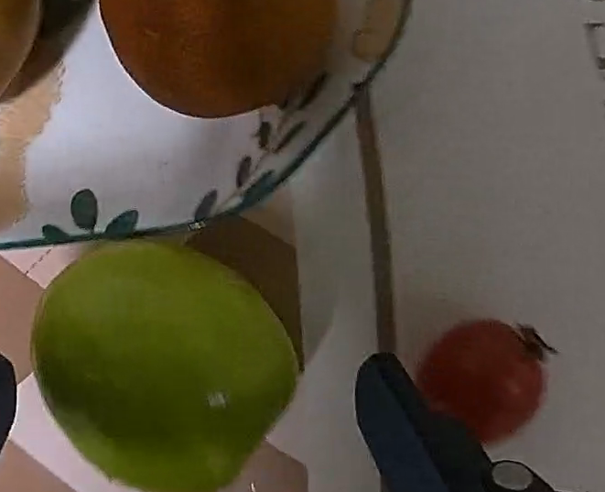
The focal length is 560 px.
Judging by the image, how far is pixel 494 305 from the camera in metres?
0.146

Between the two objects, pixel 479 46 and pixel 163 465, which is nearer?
pixel 163 465

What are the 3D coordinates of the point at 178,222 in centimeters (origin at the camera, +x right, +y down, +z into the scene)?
(-2.8, -0.5, 12.4)

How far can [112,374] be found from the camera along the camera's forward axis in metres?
0.102

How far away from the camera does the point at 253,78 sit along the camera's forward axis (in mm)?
110

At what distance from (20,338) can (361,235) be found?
10.6cm

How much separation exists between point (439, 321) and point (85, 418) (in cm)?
9.2

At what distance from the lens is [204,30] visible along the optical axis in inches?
3.98

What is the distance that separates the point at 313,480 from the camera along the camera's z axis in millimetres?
148

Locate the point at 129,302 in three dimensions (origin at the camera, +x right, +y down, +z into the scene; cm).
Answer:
(-3.3, 1.1, 10.6)

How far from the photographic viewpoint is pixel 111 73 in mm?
150

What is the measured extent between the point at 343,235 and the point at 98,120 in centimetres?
7.5

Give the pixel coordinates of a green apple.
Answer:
(166, 366)

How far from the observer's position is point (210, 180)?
0.133 m

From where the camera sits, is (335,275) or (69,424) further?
(335,275)

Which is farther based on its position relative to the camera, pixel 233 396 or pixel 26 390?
pixel 26 390

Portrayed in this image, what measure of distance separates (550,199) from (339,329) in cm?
6.9

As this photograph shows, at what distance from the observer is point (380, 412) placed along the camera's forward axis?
104 mm
